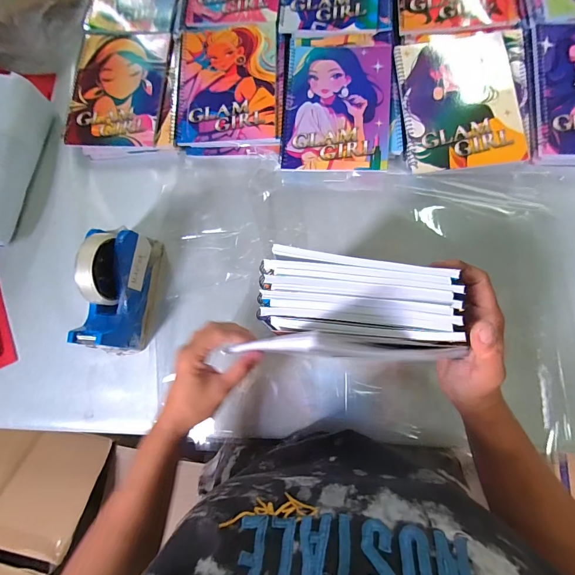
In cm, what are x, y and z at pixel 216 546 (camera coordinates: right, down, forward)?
(-4.2, 15.3, 20.1)

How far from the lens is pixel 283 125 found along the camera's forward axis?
0.489m

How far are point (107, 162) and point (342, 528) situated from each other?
563 millimetres

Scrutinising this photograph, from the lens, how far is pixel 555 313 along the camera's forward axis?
431mm

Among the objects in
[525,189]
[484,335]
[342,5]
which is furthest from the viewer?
[342,5]

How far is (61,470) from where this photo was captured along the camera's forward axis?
602mm

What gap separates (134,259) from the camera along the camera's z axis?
1.463ft

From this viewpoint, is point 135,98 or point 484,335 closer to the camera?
point 484,335

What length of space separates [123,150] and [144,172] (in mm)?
48

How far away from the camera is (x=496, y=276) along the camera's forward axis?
44.0 centimetres

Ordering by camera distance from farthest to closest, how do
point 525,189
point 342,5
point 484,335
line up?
point 342,5
point 525,189
point 484,335

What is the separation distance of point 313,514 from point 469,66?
0.567m

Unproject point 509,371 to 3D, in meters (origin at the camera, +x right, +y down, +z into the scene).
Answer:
(0.278, 0.105, 0.425)

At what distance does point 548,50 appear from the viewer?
1.500ft

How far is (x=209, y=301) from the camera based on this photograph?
48.7 cm

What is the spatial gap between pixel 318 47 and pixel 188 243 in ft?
1.155

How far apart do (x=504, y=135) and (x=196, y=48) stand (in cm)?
46.7

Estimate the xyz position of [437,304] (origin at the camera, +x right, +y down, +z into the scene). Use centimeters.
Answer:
(11.3, 1.3, 25.6)

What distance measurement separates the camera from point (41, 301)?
508 millimetres

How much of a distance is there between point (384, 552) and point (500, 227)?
41.8cm

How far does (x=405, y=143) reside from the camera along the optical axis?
467 mm

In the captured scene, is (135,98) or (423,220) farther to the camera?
(135,98)

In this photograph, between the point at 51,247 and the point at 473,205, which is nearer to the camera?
the point at 473,205
